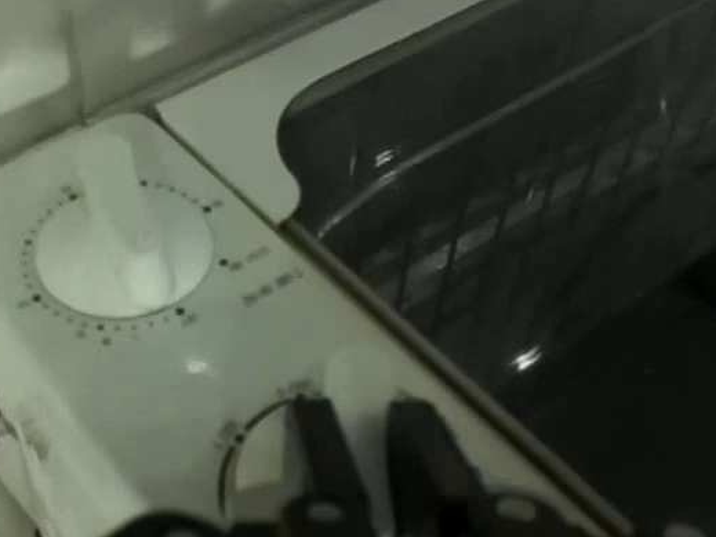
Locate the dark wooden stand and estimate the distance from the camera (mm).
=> no dark wooden stand in view
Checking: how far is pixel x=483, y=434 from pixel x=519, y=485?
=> 13 mm
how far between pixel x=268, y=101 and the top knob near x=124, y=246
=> 74 mm
